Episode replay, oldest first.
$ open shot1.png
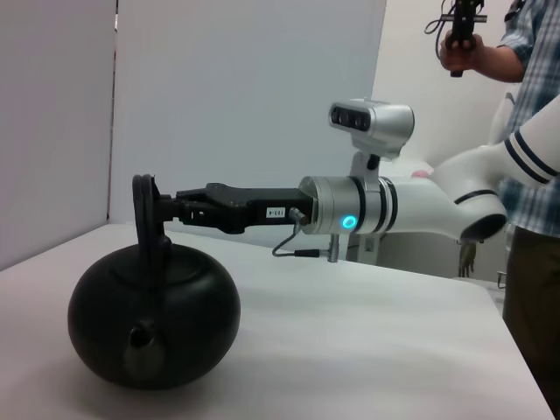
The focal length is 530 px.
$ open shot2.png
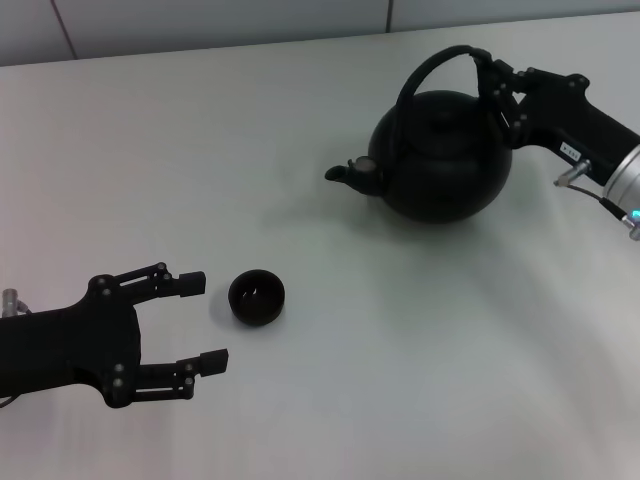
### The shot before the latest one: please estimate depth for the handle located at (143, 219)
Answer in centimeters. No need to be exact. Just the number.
40

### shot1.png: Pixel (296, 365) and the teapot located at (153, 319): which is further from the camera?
pixel (296, 365)

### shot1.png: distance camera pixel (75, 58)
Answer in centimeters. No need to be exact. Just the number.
72

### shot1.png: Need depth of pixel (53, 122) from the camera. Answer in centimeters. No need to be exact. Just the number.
69

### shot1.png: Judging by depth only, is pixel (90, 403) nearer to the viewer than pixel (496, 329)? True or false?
true

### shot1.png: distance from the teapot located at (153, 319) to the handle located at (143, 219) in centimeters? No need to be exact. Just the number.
7

